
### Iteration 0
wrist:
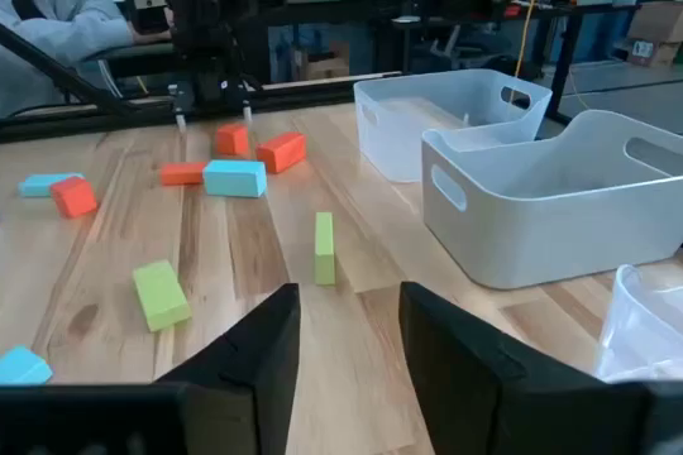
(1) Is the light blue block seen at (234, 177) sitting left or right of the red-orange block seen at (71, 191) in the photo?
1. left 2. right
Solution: 2. right
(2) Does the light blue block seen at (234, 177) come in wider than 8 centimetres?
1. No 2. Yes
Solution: 1. No

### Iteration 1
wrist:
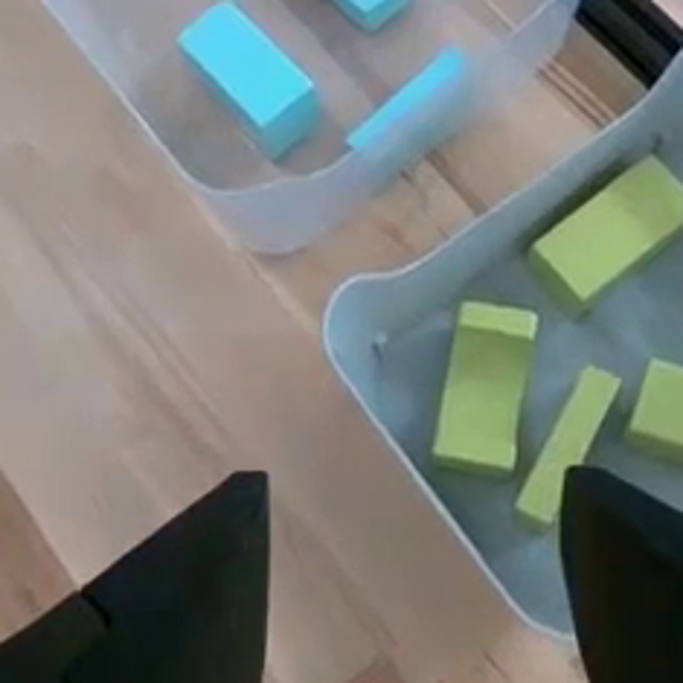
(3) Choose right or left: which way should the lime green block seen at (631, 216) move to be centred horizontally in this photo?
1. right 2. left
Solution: 2. left
